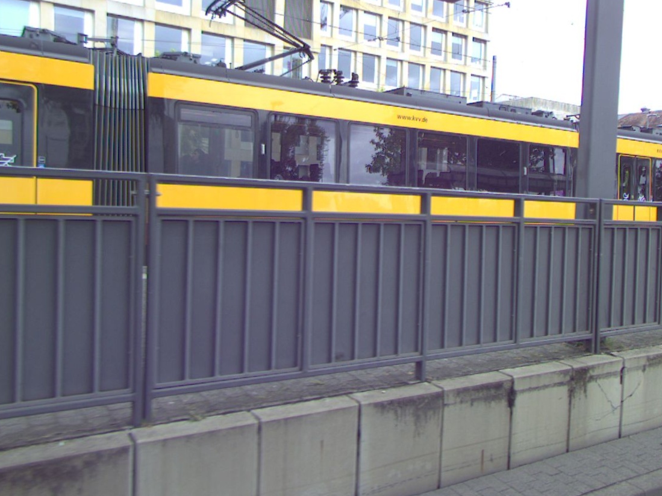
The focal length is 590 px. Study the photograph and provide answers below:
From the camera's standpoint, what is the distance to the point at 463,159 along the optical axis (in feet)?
44.9

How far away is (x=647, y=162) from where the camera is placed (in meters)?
17.3

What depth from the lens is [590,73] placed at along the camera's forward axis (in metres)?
3.84

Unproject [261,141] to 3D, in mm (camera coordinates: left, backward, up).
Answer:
(1291, -10884, 1895)

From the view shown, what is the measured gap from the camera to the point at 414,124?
12.7 m

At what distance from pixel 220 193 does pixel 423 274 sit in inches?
316

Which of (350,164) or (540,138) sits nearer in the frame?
(350,164)

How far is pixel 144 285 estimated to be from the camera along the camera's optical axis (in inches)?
91.6

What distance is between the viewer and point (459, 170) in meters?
13.6

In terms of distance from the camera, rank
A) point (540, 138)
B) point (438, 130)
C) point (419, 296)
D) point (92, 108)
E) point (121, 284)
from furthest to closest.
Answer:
point (540, 138) → point (438, 130) → point (92, 108) → point (419, 296) → point (121, 284)

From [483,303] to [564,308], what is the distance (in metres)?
0.70

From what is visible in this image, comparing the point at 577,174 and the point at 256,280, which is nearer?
the point at 256,280

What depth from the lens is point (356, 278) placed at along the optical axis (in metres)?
2.88

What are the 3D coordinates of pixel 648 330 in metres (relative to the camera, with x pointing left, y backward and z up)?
(-2.34, -4.37, -0.58)

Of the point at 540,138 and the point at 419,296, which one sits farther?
the point at 540,138

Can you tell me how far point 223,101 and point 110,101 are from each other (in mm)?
1863

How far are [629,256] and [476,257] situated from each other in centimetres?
145

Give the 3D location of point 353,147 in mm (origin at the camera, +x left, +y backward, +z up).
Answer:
(-576, -14795, 2430)

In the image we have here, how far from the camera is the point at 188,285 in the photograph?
2440 mm

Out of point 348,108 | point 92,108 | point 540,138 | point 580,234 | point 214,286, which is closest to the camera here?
point 214,286

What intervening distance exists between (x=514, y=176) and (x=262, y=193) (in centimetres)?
676

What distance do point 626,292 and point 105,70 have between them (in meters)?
8.63

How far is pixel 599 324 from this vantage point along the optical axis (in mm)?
3862
